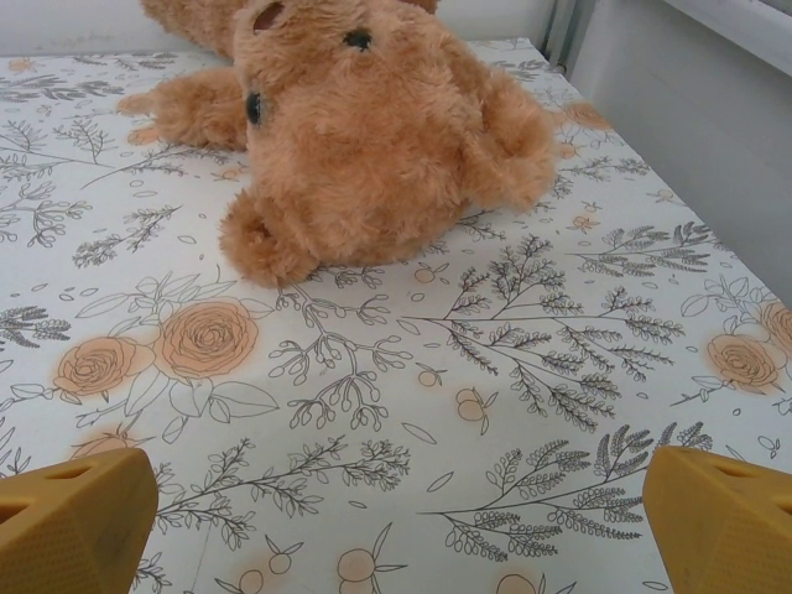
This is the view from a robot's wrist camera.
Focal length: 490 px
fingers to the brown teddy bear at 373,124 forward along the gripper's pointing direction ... 11.5 cm.
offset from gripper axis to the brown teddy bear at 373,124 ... 0.9 cm to the left, then 5.0 cm up.
